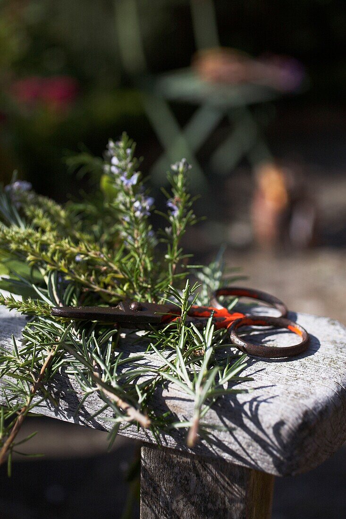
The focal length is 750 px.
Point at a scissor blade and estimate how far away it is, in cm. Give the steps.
Position in the image: (115, 313)
Endpoints: (51, 312), (169, 312)
Apparent size = 169 - 51 = 118 px
Actual size ~ 8.2 cm
Distance from the camera = focal length * actual size / apparent size = 750 * 8.2 / 118 = 52.1 cm
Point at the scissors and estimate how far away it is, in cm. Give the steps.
Position in the image: (200, 313)
Endpoints: (53, 309), (306, 332)
Apparent size = sqrt((306 - 53)**2 + (332 - 309)**2) = 254 px
Actual size ~ 18.0 cm
Distance from the camera = focal length * actual size / apparent size = 750 * 18.0 / 254 = 53.1 cm
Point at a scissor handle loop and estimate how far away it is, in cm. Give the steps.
Position in the image: (269, 348)
Endpoints: (230, 331), (308, 341)
Apparent size = sqrt((308 - 230)**2 + (341 - 331)**2) = 79 px
Actual size ~ 5.6 cm
Distance from the camera = focal length * actual size / apparent size = 750 * 5.6 / 79 = 53.2 cm
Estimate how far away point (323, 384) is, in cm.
49.5
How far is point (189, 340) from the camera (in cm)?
51.4
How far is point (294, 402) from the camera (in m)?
0.476
